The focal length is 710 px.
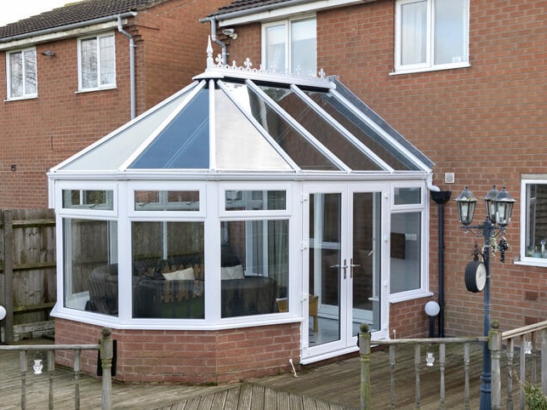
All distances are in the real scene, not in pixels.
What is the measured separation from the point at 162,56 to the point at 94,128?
196 centimetres

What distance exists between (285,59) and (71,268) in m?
5.05

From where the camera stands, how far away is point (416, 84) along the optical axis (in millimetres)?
10095

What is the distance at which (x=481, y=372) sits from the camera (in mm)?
8218

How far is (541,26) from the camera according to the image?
29.1ft

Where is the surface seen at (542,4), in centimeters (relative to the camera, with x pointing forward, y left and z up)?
(884, -337, 251)

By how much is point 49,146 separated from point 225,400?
29.7 ft

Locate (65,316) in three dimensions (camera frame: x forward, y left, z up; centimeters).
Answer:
(862, 249, -133)

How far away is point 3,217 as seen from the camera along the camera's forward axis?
33.6ft

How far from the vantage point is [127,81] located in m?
13.1

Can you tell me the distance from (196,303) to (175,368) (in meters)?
0.75

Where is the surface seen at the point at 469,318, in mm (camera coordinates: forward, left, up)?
(9727, -2690, -1562)

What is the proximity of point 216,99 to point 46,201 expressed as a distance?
7.11 meters

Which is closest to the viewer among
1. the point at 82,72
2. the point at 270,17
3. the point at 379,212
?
the point at 379,212

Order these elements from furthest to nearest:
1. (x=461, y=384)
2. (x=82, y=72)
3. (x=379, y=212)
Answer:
(x=82, y=72), (x=379, y=212), (x=461, y=384)

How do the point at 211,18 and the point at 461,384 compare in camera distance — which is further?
the point at 211,18

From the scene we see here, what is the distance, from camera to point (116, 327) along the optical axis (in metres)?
7.91

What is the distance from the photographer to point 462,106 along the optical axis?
31.6ft

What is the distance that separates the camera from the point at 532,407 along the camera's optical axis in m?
6.20

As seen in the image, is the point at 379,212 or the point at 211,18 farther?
the point at 211,18

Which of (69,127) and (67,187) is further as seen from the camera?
(69,127)

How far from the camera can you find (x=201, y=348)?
25.6 feet

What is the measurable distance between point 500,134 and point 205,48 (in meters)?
6.74
